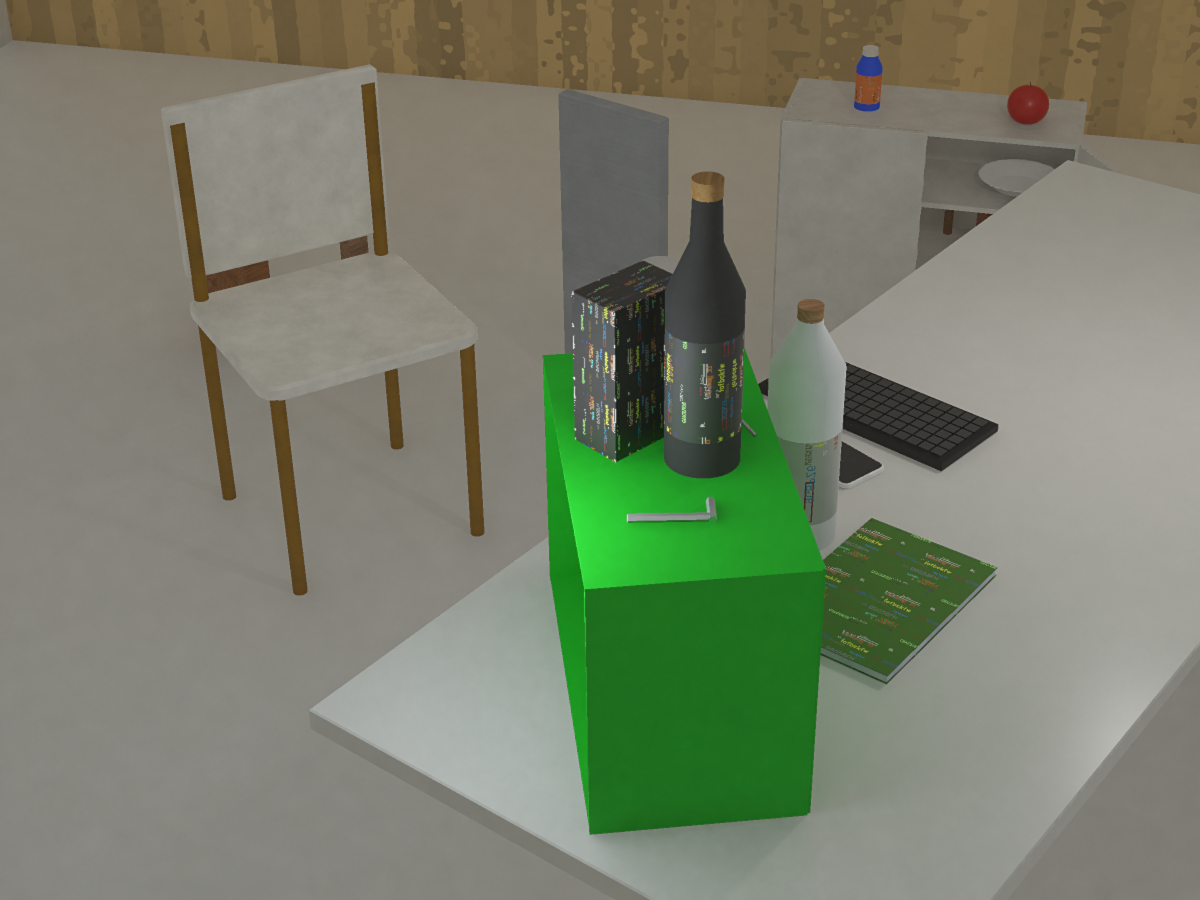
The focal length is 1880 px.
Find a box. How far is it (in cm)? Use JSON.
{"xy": [620, 360], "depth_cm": 180.1}
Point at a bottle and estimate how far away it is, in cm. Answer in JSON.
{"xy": [704, 345], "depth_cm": 175.3}
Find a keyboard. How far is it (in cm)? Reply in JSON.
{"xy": [908, 419], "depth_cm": 246.0}
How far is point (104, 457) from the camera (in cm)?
400.4
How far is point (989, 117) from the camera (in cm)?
360.6
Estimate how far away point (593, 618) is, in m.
1.699
